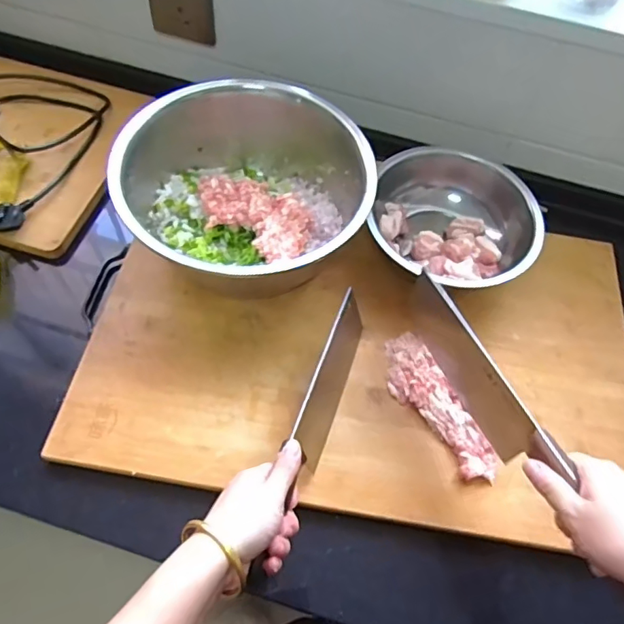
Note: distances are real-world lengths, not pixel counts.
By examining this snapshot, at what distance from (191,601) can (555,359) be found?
1.493 feet

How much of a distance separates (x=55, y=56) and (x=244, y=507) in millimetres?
730

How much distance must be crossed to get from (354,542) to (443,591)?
94mm

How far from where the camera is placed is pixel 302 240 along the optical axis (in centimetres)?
58.8

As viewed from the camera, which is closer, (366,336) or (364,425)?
(364,425)

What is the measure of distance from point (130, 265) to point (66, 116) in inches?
10.33

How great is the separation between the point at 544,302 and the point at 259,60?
0.49m

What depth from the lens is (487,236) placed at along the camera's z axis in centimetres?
63.6

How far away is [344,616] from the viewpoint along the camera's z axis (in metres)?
0.46

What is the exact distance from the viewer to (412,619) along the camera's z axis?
472 mm

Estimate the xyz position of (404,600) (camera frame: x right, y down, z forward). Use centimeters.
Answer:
(8.5, 26.8, 47.8)

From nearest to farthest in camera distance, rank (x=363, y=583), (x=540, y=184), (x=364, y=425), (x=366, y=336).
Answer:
(x=363, y=583), (x=364, y=425), (x=366, y=336), (x=540, y=184)

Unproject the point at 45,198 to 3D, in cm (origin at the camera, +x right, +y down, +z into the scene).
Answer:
(-33.2, -14.1, 64.2)

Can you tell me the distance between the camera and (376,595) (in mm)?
476

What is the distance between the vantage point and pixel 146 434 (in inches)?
19.98

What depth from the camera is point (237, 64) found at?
27.81 inches

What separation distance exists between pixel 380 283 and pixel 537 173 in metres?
0.29

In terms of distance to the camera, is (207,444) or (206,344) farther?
(206,344)

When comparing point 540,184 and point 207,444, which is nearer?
point 207,444

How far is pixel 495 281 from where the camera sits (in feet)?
1.93

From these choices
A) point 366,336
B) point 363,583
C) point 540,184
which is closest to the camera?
point 363,583

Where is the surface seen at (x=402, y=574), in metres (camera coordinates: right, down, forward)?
(0.086, 0.248, 0.487)

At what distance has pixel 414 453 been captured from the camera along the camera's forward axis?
523 mm
